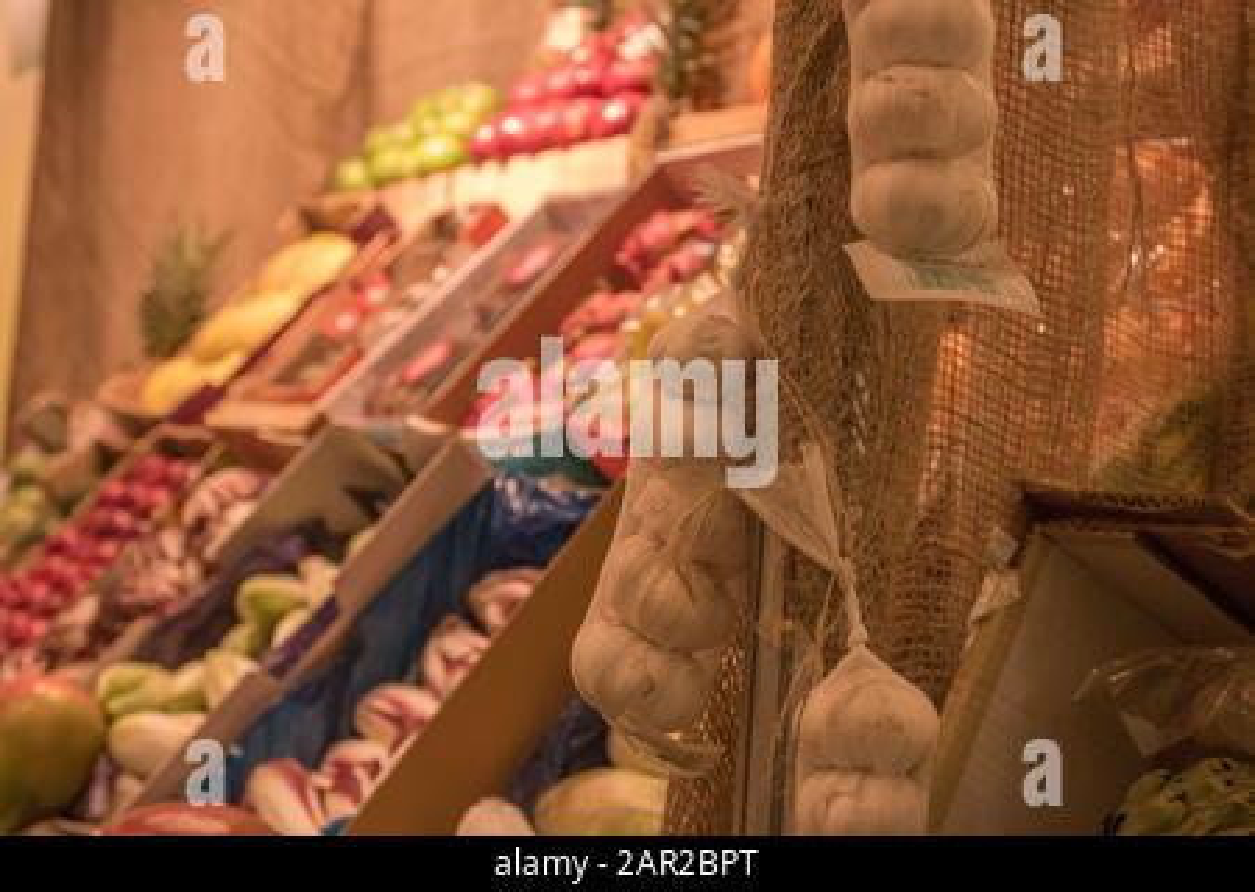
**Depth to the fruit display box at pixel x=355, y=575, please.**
Estimated at 170.7 cm.

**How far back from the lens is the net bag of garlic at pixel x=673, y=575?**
About 103.7 cm.

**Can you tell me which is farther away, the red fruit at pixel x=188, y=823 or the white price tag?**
The red fruit is the more distant one.

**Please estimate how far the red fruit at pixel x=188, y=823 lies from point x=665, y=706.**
Looks like 63.4 cm.

